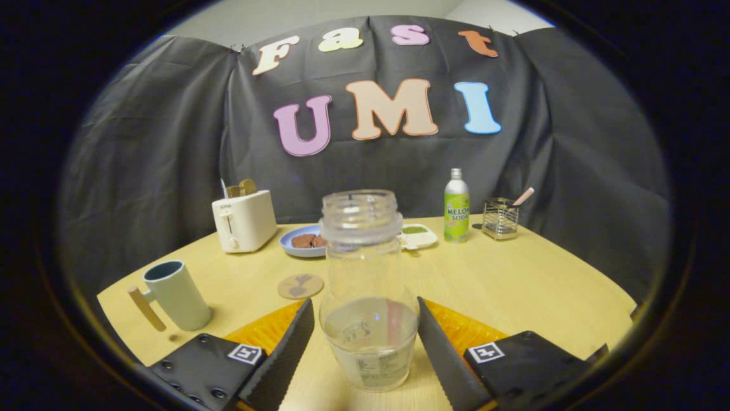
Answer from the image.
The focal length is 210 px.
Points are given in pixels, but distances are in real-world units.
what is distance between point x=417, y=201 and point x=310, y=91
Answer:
about 74.5 centimeters
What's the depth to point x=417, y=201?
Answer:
about 82.2 centimeters
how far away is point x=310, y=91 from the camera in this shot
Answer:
about 79.5 centimeters
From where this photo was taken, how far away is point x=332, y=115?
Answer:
about 80.5 centimeters
